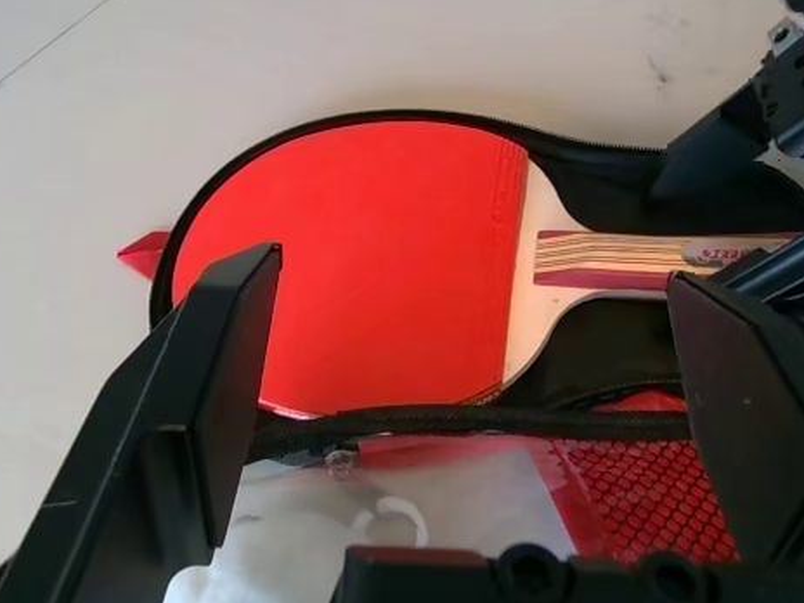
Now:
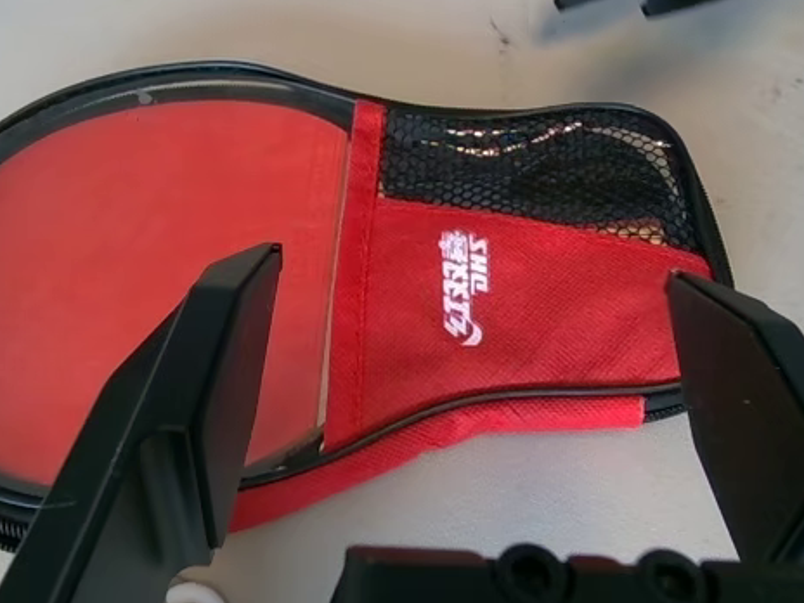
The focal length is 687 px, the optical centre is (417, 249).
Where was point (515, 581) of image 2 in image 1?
on the gripper
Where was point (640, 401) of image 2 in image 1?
out of view
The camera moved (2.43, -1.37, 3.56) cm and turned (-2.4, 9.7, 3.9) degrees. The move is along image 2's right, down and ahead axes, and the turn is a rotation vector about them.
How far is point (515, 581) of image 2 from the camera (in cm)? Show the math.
In image 1: it moves with the camera, so can't triangulate
Depth by eye ≈ 6.0 cm
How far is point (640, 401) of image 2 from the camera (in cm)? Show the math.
In image 1: out of view, so can't triangulate
Depth by eye ≈ 19.6 cm
